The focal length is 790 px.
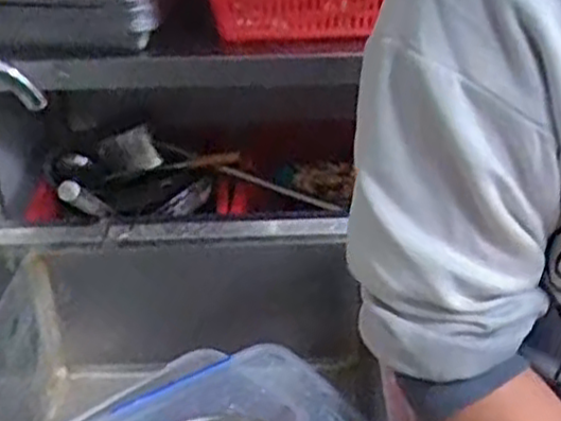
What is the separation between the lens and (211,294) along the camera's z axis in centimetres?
130.6

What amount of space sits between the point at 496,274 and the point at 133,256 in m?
0.862

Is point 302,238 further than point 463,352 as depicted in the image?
Yes

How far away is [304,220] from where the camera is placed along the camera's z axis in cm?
127.0

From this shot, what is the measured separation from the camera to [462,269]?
1.615 feet

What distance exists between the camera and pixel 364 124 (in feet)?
1.650

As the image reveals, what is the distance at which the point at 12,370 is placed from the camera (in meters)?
1.150

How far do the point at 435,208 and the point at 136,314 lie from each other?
0.941 m

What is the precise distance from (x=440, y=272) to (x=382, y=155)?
0.081 meters

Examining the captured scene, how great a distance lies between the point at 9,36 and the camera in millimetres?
1153

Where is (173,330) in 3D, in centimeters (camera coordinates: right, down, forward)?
(-18.3, 20.6, 135.5)

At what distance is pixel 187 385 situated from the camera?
112.6 cm

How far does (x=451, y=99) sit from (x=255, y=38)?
0.788 meters

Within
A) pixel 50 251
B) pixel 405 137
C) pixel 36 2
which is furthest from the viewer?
pixel 50 251

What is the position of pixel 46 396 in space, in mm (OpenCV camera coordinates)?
(-387, 307, 1311)

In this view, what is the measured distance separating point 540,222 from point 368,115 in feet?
0.417

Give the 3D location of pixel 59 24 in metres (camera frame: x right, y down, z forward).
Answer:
(-0.309, -0.260, 1.148)

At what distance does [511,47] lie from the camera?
0.424 meters

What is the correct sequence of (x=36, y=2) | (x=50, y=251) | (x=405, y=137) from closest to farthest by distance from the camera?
(x=405, y=137)
(x=36, y=2)
(x=50, y=251)

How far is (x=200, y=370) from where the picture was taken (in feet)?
3.831

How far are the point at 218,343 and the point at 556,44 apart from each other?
102.3cm
